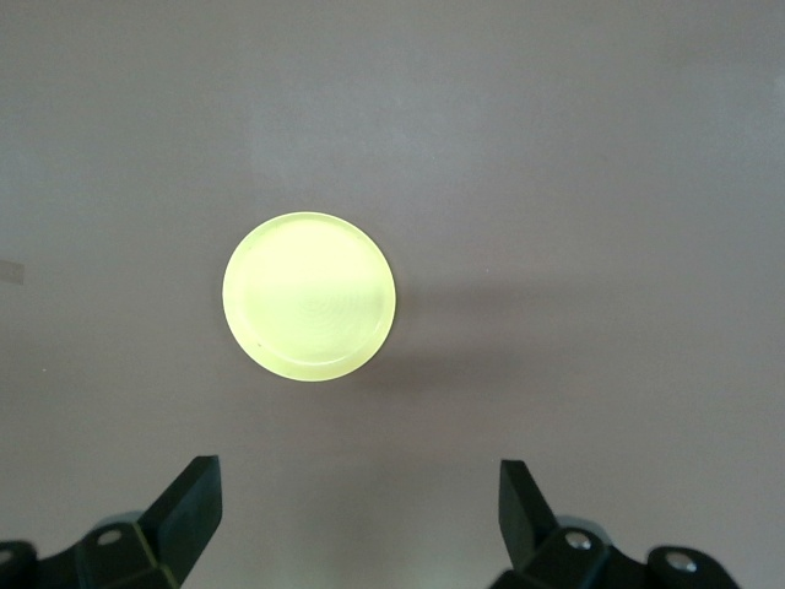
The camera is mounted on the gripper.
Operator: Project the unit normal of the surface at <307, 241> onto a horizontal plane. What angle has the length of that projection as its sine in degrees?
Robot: Roughly 3°
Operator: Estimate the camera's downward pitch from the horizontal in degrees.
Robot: Roughly 80°
